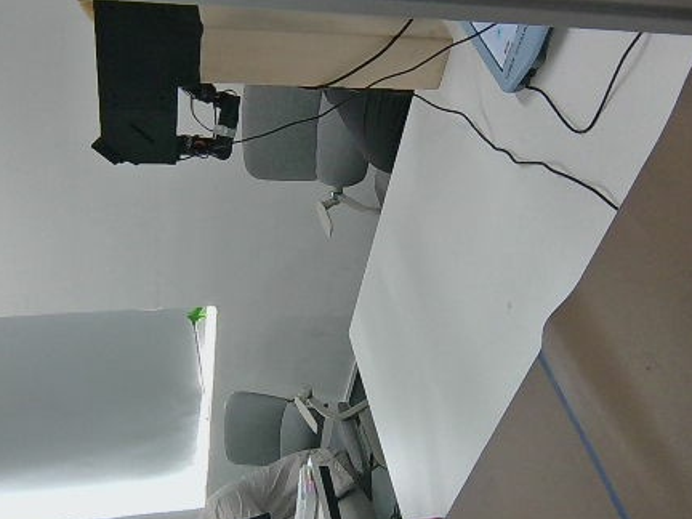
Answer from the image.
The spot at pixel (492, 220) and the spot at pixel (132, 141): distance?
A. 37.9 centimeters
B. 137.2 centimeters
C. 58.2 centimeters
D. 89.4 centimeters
C
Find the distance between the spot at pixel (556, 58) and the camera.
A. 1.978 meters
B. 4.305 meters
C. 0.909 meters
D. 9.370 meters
C
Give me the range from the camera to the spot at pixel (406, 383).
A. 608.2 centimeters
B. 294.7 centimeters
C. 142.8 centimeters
C
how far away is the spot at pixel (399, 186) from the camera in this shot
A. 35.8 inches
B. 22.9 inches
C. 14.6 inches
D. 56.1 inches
D
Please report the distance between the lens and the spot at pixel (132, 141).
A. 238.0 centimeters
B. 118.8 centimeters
B
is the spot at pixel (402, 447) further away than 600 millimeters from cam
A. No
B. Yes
B
